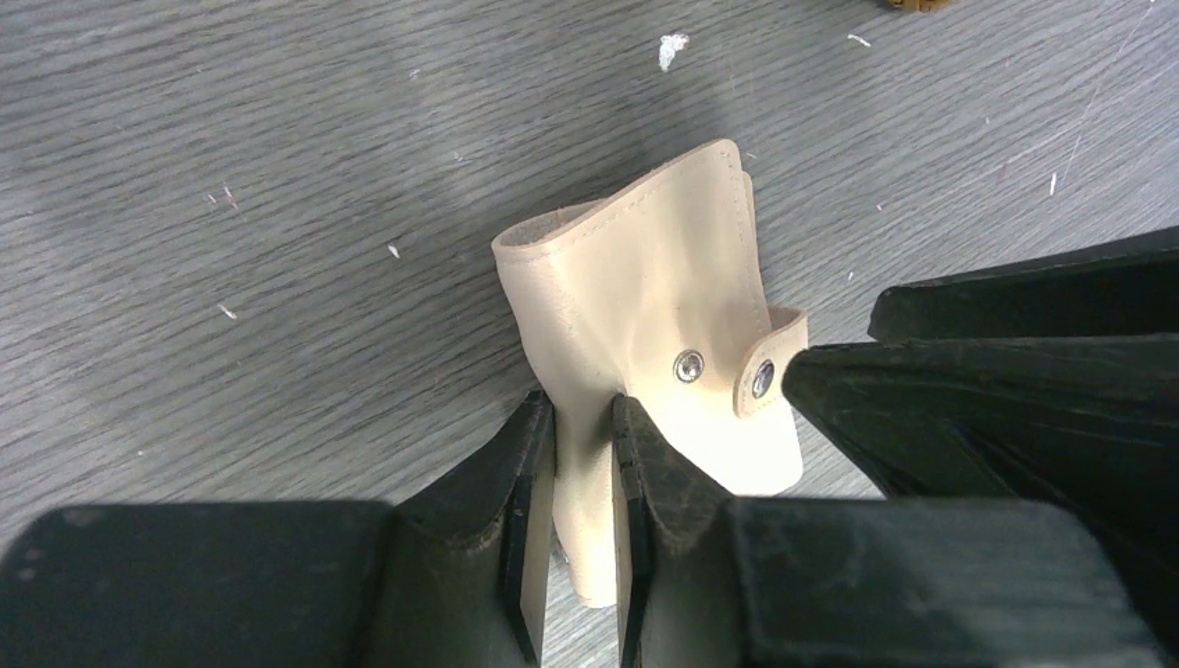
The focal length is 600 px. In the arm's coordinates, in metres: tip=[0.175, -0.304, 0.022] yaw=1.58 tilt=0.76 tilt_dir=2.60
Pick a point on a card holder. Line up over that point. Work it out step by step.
Card holder: pixel (654, 277)
Spot straight below the gripper: (576, 409)
Error right in the picture ≈ 0.014 m
Error up in the picture ≈ 0.034 m
Picture right, in the arm's axes = (cos(yaw), sin(yaw)) = (cos(1.58), sin(1.58)) = (-0.009, 1.000)
Picture up, in the arm's axes = (-sin(yaw), cos(yaw)) = (-1.000, -0.009)
Move = error right × picture right + error up × picture up = 0.014 × (-0.009, 1.000) + 0.034 × (-1.000, -0.009) = (-0.034, 0.014) m
Target = tip + move = (0.175, -0.304) + (-0.034, 0.014) = (0.141, -0.290) m
Length of the move = √((-0.034)² + 0.014²) = 0.037 m
Already lined up (within 0.02 m)? 0.037 ≥ 0.02, so no
